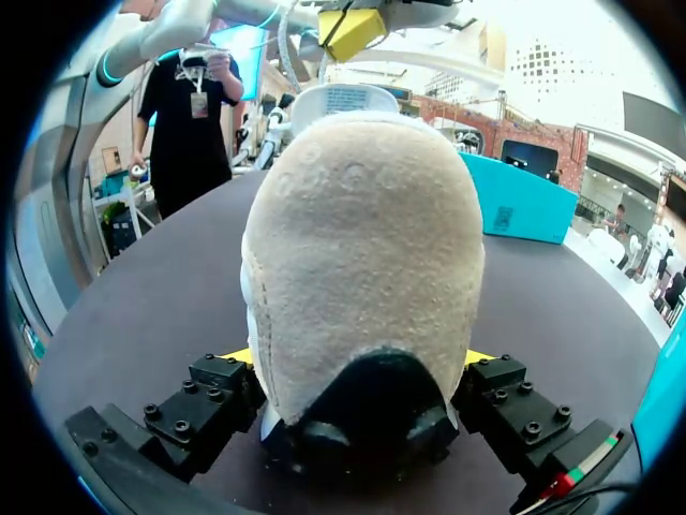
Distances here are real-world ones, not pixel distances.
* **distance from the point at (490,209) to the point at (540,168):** 6.33 m
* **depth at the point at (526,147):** 4.13 m
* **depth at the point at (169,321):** 0.14 m
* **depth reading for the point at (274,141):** 2.64 m
